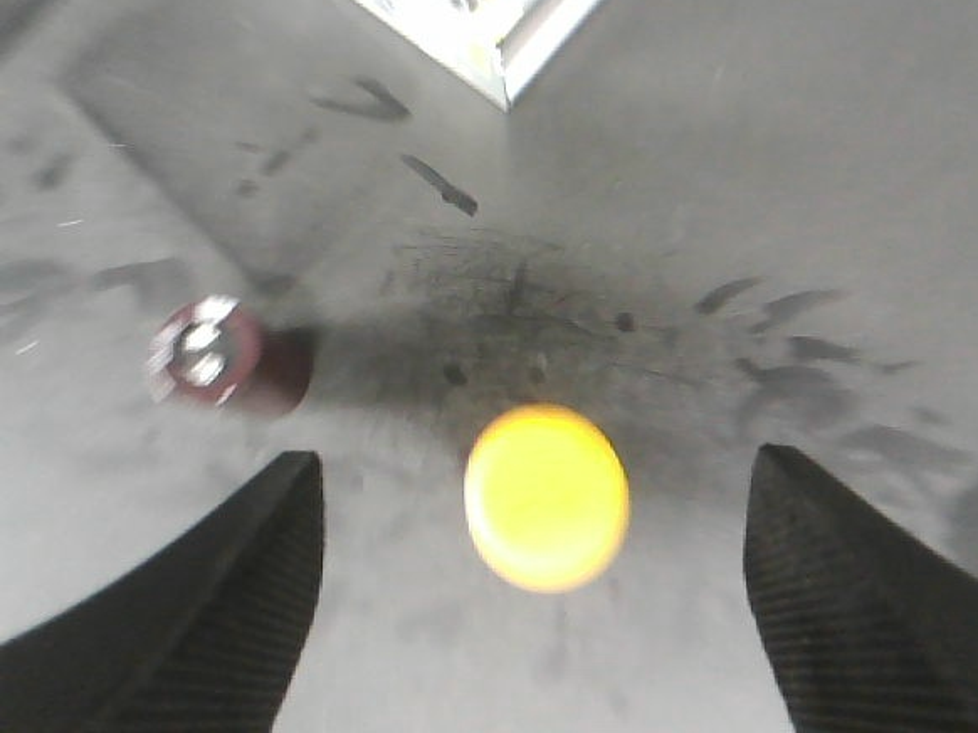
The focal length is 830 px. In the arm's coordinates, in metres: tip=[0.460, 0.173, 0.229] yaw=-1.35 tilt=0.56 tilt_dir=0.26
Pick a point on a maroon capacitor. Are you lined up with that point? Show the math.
Maroon capacitor: at (214, 355)
Going straight down, the gripper lands at: (537, 491)
Gap right in the image ≈ -0.090 m
Gap up in the image ≈ 0.034 m
Image right, in the arm's axes = (cos(yaw), sin(yaw)) = (cos(-1.35), sin(-1.35)) = (0.219, -0.976)
Image up, in the arm's axes = (-sin(yaw), cos(yaw)) = (0.976, 0.219)
Move = gap right * image right + gap up * image up = -0.090 * (0.219, -0.976) + 0.034 * (0.976, 0.219) = (0.013, 0.095) m
New position = tip + move = (0.460, 0.173) + (0.013, 0.095) = (0.473, 0.268) m
Length of the move = sqrt(0.013^2 + 0.095^2) = 0.096 m
Lined up (within 0.02 m)? 0.096 >= 0.02, so no
